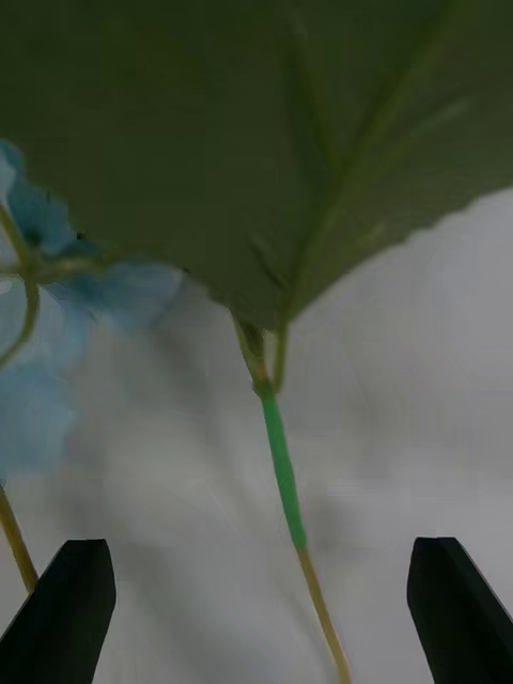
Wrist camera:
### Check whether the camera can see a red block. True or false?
False.

